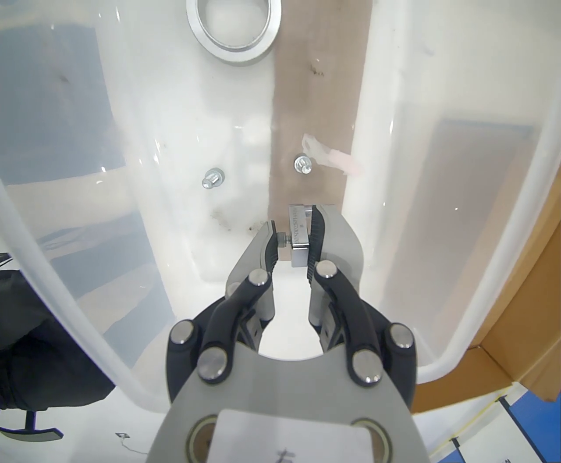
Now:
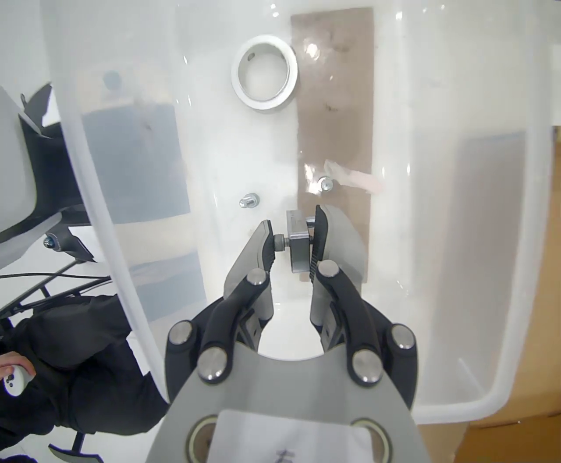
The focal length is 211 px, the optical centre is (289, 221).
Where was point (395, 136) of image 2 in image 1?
[379, 114]
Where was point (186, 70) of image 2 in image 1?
out of view
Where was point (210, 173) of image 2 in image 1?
[158, 140]
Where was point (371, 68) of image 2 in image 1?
[366, 27]
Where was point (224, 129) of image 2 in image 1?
[176, 80]
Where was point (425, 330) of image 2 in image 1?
[376, 295]
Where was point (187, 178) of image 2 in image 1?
[125, 144]
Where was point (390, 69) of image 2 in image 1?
[387, 32]
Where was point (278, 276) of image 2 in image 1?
hidden
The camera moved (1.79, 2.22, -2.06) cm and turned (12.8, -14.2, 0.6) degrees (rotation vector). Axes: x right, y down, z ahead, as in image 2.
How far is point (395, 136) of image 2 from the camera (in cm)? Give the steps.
Same point in image 1: (379, 114)
Lens distortion: small
Without the rotation = (379, 114) rotated by (-12.8, 14.2, -0.6) degrees = (437, 156)
Parallax in x = 437 - 395 = 42 px
Pixels from centre = 437 - 289 = 148 px
Depth = (focal length * move right - pixels from centre * move ahead) / parallax = (211 * 1.79 - 148 * (-2.06)) / 42 = (377.69 - (-304.88)) / 42 = 682.57 / 42 = 16.3 cm
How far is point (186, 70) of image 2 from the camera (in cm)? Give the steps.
Same point in image 1: out of view, so can't triangulate
Estimated depth ~ 16.5 cm
